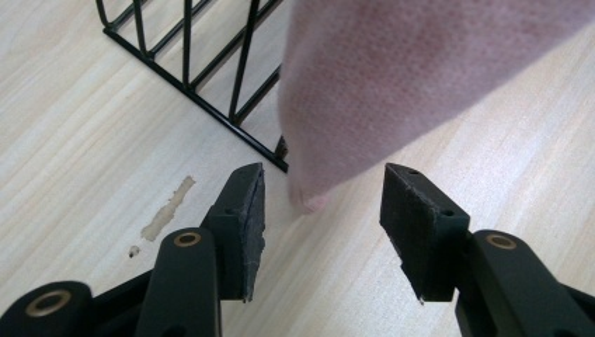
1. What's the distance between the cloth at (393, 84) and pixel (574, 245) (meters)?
0.175
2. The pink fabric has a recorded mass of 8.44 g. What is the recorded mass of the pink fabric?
The recorded mass of the pink fabric is 8.44 g.
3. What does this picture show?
A black two-fingered gripper is open near the hanging corner of a pink cloth, beside a black wire rack on a pale wood-grain surface.
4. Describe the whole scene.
Two dark gripper fingers reach in from the bottom of the view, held apart over a light wood-grain surface. A soft pink fabric comes in from the top and narrows to a corner between them, next to a black wire frame. The surface has a worn, brownish mark on the left.
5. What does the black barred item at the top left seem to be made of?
Thin metal wire
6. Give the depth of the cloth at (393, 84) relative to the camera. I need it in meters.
0.060
